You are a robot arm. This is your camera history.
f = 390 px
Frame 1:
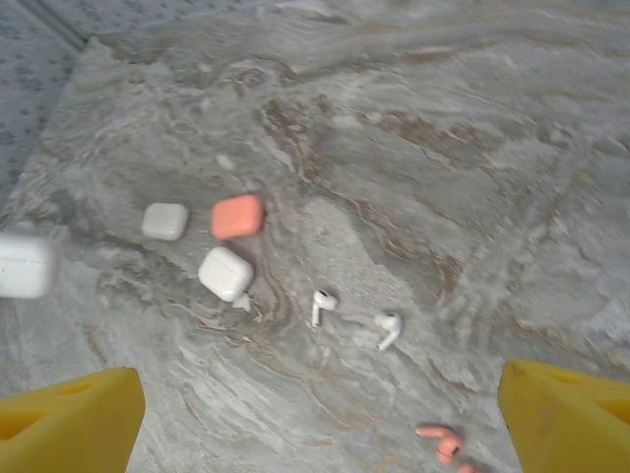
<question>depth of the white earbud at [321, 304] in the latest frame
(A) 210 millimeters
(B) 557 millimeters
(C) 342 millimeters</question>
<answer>(C) 342 millimeters</answer>
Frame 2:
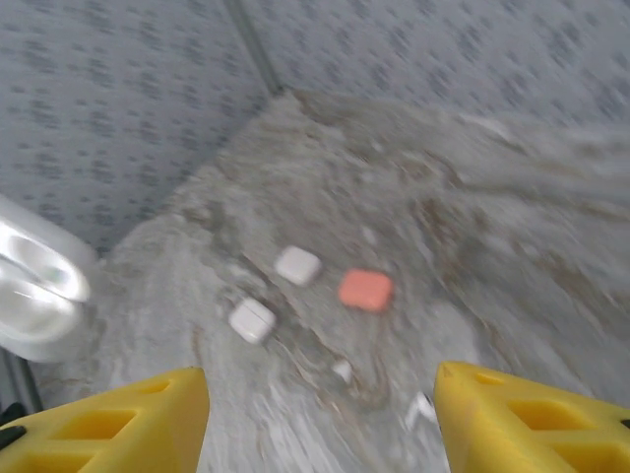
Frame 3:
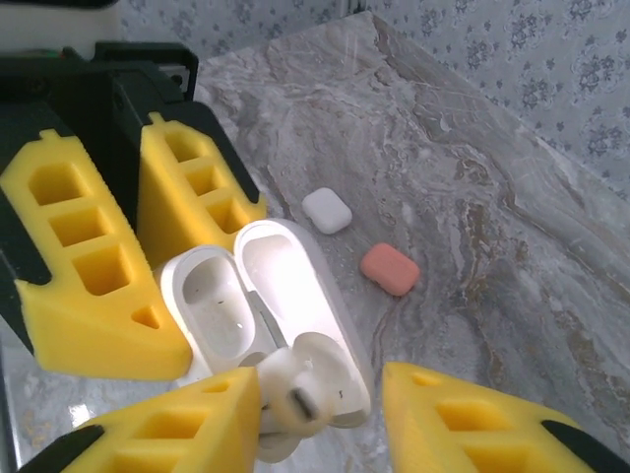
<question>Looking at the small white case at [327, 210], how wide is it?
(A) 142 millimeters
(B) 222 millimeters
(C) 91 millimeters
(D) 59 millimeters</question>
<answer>(D) 59 millimeters</answer>
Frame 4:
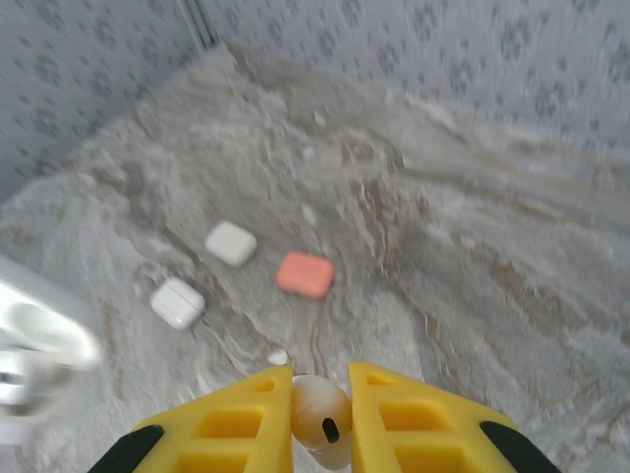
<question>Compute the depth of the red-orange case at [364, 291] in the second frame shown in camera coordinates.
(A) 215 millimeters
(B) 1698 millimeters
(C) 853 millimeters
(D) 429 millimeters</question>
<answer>(D) 429 millimeters</answer>
